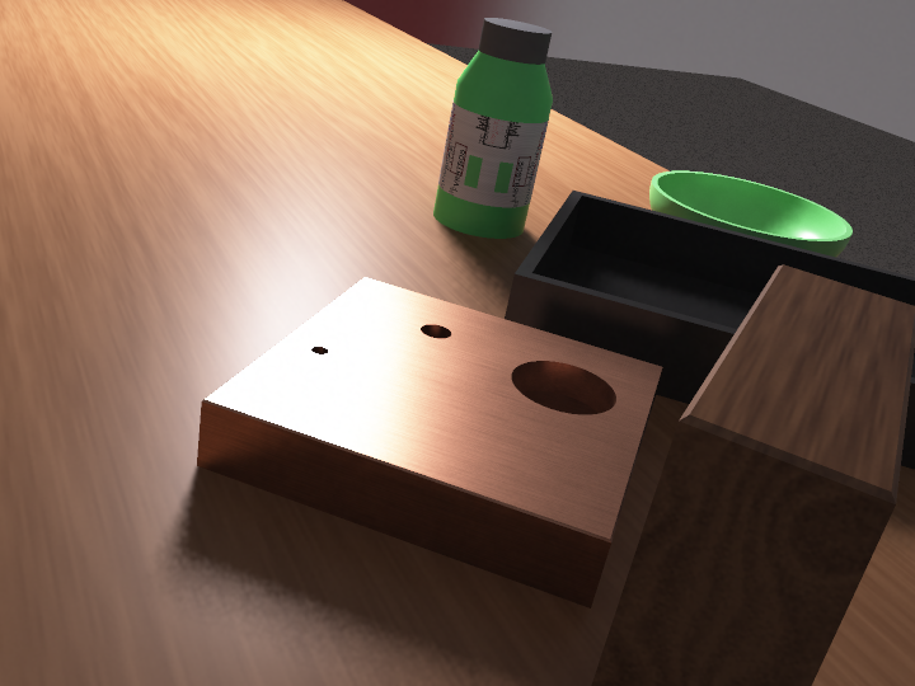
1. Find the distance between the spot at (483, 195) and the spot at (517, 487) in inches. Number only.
8.9
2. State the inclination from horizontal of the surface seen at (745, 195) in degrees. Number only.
76
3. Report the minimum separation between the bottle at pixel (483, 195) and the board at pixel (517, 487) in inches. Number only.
4.8
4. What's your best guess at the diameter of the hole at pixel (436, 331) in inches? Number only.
0.4
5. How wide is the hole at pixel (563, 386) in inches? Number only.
1.2
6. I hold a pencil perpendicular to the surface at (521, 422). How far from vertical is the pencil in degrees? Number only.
0
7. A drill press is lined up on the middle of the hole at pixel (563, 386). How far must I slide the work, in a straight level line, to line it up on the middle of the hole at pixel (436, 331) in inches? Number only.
1.7
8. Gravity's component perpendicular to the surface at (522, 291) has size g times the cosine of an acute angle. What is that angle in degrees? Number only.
90
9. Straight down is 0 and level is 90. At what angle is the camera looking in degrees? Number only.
65
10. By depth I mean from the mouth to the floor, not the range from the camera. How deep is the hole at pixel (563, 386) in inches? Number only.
0.4
